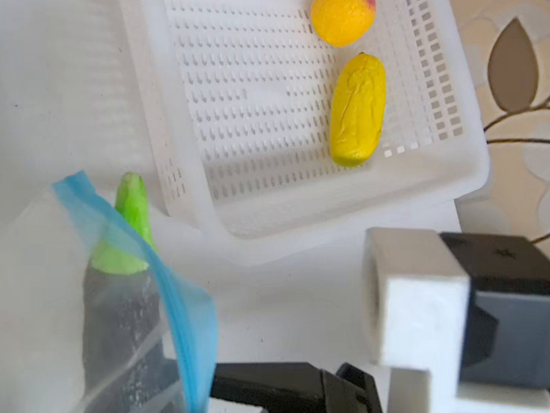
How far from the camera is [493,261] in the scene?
12.9cm

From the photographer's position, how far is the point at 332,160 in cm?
49.0

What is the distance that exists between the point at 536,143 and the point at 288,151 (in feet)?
1.187

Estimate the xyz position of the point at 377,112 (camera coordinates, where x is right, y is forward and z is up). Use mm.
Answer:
(95, 470, 87)

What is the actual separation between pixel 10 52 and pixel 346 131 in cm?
31.0

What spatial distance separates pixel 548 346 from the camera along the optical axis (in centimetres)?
12.6

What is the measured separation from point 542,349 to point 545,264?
2.0 centimetres

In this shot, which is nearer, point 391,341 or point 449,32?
point 391,341

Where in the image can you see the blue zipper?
(184,311)

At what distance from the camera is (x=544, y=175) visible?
632mm

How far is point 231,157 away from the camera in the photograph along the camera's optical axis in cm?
39.9

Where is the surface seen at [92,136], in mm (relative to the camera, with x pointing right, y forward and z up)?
(-138, 317, 49)

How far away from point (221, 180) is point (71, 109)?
0.135 metres

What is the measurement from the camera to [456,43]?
0.479 metres

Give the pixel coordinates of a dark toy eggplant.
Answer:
(120, 331)

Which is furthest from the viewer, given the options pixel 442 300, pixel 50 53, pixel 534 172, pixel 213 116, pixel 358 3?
pixel 534 172

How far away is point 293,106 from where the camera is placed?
46.5cm

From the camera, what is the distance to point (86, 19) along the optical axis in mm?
330

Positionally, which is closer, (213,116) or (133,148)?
(133,148)
